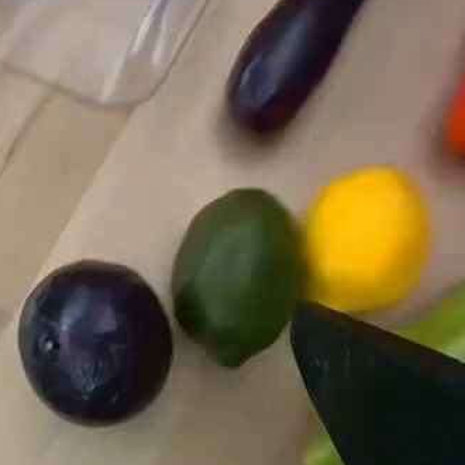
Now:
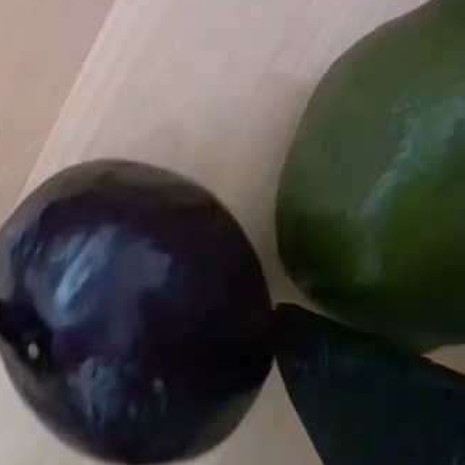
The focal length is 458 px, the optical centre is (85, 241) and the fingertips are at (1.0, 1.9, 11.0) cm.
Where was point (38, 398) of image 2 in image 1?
[47, 383]
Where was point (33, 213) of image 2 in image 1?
[46, 281]
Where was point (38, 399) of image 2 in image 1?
[47, 383]
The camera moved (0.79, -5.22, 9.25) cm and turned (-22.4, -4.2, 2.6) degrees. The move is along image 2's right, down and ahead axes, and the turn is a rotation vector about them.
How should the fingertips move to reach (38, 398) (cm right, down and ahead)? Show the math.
Match in image 1: (47, 383)
Lens distortion: small
Corrected for the turn = (47, 383) rotated by (22.4, 4.2, -2.6) degrees = (84, 200)
Shift in y = 200 - 398 = -198 px
Pixels from centre = 200 - 241 = -41 px
Depth = (focal length * move down - pixels from centre * move ahead) / shift = (458 * (-5.22) - (-41) * 9.25) / (-198) = (-2390.76 - (-379.25)) / (-198) = -2011.51 / (-198) = 10.2 cm
Right of the camera = (x - centre x) * depth / focal length = (38 - 85) * 10.2 / 458 = -1.0 cm
Down from the camera = (y - centre y) * depth / focal length = (398 - 241) * 10.2 / 458 = 3.5 cm
Offset = (right, down, depth) - fingertips = (-1.0, 3.5, 10.2) - (1.0, 1.9, 11.0) = (-2.0, 1.6, -0.8) cm
If I closed now, would that point be between the fingertips? maybe
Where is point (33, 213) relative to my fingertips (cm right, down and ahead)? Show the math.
Match in image 1: (46, 281)
Lens distortion: small
Corrected for the turn = (46, 281) rotated by (22.4, 4.2, -2.6) degrees = (77, 99)
Shift in y = 99 - 213 = -114 px
Pixels from centre = 99 - 241 = -142 px
Depth = (focal length * move down - pixels from centre * move ahead) / shift = (458 * (-5.22) - (-142) * 9.25) / (-114) = (-2390.76 - (-1313.5)) / (-114) = -1077.26 / (-114) = 9.4 cm
Right of the camera = (x - centre x) * depth / focal length = (33 - 85) * 9.4 / 458 = -1.1 cm
Down from the camera = (y - centre y) * depth / focal length = (213 - 241) * 9.4 / 458 = -0.6 cm
Offset = (right, down, depth) - fingertips = (-1.1, -0.6, 9.4) - (1.0, 1.9, 11.0) = (-2.1, -2.5, -1.6) cm
If I closed now, would that point be between the fingertips? no
